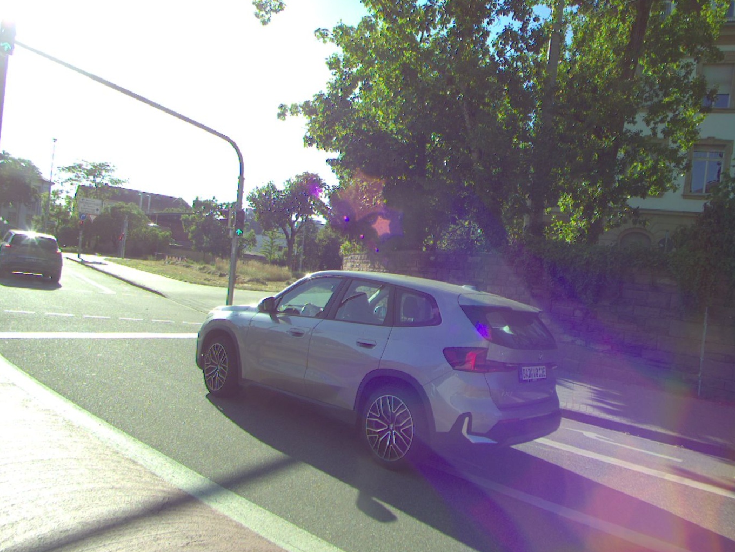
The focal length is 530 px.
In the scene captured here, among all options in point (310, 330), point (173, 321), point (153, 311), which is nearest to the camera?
point (310, 330)

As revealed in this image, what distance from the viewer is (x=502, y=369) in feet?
13.4

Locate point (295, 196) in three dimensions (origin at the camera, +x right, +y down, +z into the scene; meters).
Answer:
(-7.33, -7.93, 56.05)

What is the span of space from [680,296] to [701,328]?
659 millimetres

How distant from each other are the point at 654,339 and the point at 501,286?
151 inches

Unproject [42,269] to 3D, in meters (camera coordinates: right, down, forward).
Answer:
(-11.18, -0.20, 19.37)

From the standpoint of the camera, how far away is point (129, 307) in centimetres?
1559

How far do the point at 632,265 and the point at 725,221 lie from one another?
1828 millimetres

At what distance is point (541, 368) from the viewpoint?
14.2 ft

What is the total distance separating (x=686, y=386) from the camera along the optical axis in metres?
9.28

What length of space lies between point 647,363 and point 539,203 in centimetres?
459

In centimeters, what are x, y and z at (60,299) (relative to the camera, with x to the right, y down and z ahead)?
(-833, 63, 1523)

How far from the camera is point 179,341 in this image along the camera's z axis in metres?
10.3

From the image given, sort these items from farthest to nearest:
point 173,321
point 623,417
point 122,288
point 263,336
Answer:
point 122,288 > point 173,321 > point 623,417 > point 263,336

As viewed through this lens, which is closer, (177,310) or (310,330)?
(310,330)

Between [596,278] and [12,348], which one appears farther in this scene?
[596,278]

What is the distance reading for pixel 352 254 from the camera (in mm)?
22262

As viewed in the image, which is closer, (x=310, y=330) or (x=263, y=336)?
(x=310, y=330)

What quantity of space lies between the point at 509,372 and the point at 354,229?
1387cm

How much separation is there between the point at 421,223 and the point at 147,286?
13547 millimetres

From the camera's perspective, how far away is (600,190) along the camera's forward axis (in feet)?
50.3

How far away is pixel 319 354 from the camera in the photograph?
5145 mm

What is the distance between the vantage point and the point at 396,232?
56.3 feet
